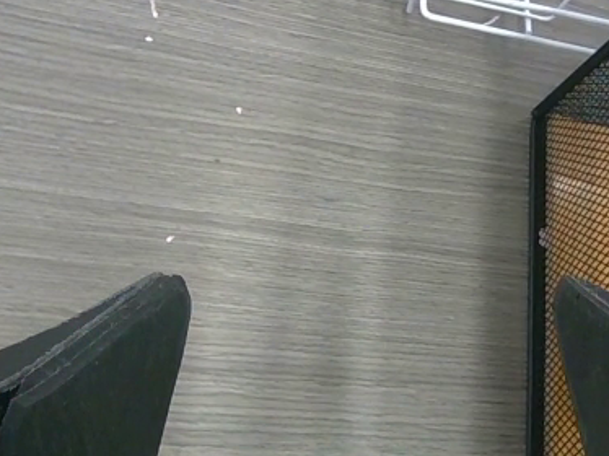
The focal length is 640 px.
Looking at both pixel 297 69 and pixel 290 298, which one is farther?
pixel 297 69

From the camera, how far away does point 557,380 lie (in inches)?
11.27

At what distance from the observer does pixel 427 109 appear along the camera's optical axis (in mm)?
338

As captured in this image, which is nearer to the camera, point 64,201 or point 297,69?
point 64,201

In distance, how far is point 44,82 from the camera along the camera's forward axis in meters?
0.30

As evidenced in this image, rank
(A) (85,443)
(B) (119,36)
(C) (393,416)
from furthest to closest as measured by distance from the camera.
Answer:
(B) (119,36) > (C) (393,416) > (A) (85,443)

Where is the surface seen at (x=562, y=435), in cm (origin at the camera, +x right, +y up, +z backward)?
(11.5, -9.3, -27.4)

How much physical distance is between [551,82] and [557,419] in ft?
0.63

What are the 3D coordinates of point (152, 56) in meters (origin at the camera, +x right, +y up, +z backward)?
(-0.073, 0.083, -0.318)

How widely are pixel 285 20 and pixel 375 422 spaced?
20.7 cm

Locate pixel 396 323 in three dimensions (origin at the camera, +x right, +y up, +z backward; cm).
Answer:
(4.4, -4.5, -30.0)

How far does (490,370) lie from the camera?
0.30 m

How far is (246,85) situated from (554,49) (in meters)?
0.19

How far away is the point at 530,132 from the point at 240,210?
16.7 cm

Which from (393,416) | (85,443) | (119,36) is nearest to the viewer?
(85,443)

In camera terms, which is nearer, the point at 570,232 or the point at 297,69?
the point at 570,232

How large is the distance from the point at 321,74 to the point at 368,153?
49 mm

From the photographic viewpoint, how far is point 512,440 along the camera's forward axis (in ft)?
0.96

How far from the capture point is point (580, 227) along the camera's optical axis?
28.5cm

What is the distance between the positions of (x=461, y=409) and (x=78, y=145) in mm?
212

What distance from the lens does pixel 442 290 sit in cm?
30.9

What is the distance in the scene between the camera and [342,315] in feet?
0.97

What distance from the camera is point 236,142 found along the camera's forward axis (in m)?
0.31
